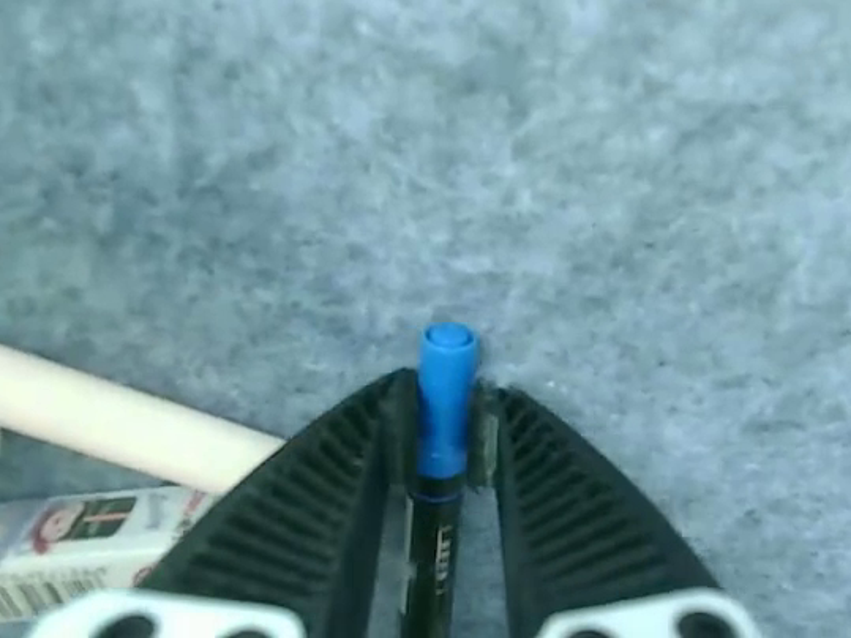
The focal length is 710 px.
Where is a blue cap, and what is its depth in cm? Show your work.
Location: (447, 386)
Edge pixels: (436, 479), (452, 322)
Apparent size = sqrt((452 - 436)^2 + (479 - 322)^2) = 158 px
Real size ≈ 2.6 cm
Depth = focal length * real size / apparent size = 710 * 2.6 / 158 = 11.7 cm
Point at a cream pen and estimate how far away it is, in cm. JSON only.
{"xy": [104, 419], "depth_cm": 11.6}
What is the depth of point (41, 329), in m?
0.12
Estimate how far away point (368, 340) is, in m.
0.12
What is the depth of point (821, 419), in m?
0.12
